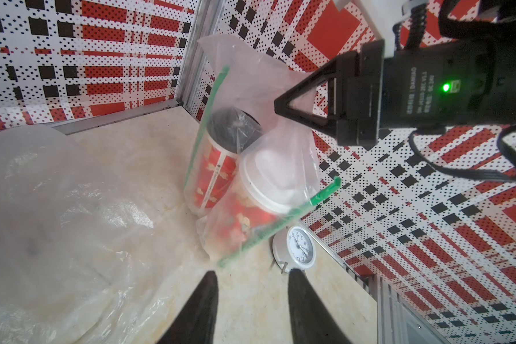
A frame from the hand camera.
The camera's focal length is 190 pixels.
To center the gripper on the green straw located at [300, 211], go left or right?

Right.

The plastic carrier bag located at [273, 183] right of the gripper? Yes or no?

Yes.

How far ahead of the fingertips is the plastic carrier bag located at [273, 183], measured along the gripper's pointing direction?

Approximately 118 mm.

What's the approach-axis offset to the green straw located at [300, 211] from the fingertips?

Approximately 111 mm.

